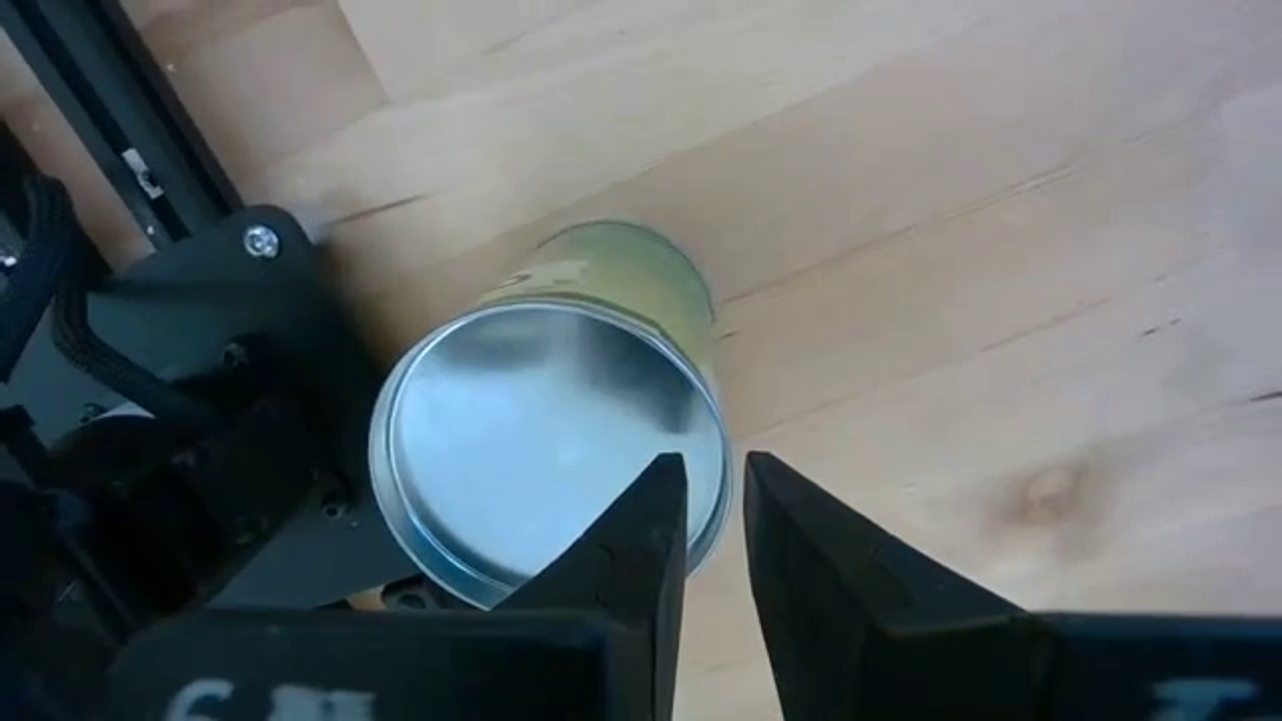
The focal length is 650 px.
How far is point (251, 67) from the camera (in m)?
0.189
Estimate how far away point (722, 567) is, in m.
0.245
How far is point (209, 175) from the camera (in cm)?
19.5
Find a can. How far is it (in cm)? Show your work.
Location: (553, 389)
Edges: (370, 447), (714, 382)
Size in the image = sqrt((714 - 370)^2 + (447 - 382)^2) = 350 px
True size: about 6.7 cm
Distance from the camera = focal length * true size / size in the image = 650 * 6.7 / 350 = 12.4 cm
